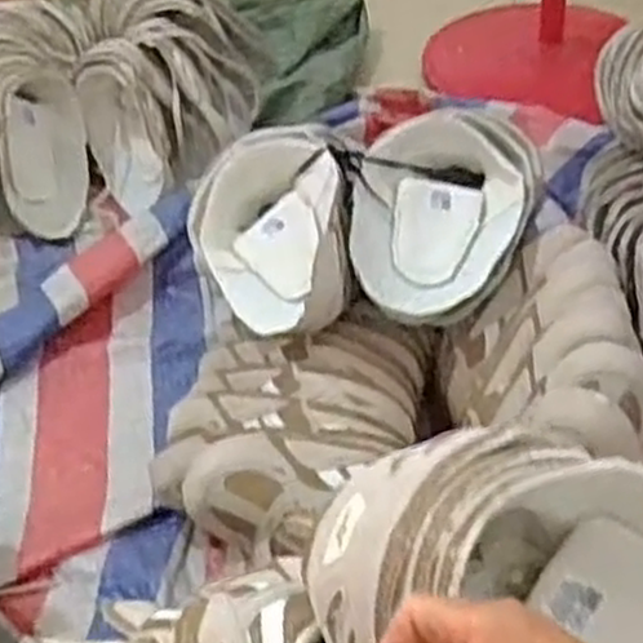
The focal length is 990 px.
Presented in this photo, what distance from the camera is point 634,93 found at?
3.270 ft

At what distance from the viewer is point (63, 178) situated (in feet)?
4.321

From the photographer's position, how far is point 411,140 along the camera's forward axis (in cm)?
102.4

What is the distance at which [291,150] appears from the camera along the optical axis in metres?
1.023

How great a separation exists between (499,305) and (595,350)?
0.146 m

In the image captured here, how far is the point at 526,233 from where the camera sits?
0.969 m

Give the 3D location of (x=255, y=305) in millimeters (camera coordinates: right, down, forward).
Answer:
(-64, -15, 969)

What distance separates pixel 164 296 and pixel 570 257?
0.515m

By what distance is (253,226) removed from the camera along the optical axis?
1040 mm

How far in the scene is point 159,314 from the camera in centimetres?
118.3

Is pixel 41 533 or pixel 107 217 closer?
pixel 41 533

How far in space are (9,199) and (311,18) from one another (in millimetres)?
582

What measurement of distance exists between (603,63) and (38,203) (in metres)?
0.701

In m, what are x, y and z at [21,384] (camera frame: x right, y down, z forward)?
(-0.323, 0.069, 1.090)

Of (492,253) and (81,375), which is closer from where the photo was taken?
(492,253)

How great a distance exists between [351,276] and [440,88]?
25.92 inches

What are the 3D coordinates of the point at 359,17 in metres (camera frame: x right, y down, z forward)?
(0.062, -0.474, 1.603)

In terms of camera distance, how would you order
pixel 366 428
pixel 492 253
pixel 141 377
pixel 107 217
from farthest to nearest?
pixel 107 217 > pixel 141 377 > pixel 492 253 > pixel 366 428

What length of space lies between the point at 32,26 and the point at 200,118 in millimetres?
280

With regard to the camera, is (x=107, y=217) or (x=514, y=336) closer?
(x=514, y=336)

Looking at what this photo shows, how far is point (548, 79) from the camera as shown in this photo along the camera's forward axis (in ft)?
4.844

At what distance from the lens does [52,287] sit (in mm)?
1164

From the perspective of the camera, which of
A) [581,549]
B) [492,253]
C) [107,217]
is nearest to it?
[581,549]
